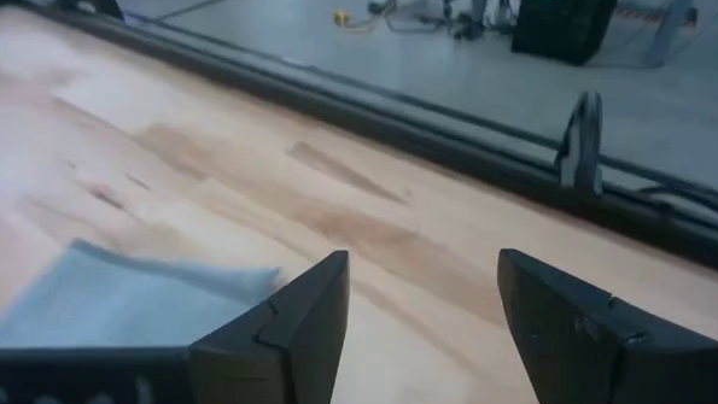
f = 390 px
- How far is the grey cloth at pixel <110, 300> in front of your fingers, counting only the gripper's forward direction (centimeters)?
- 5.6 cm
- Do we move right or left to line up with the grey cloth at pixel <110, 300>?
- left
